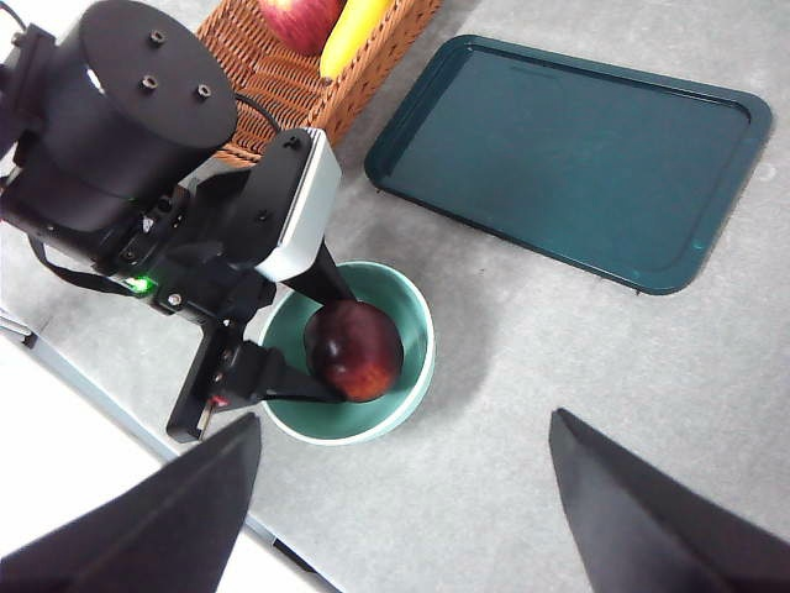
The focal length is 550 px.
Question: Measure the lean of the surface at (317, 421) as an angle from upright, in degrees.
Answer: 25 degrees.

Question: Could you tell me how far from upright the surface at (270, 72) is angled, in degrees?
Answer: 87 degrees.

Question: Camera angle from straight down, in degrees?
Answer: 30 degrees.

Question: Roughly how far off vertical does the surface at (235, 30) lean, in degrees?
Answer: 22 degrees.

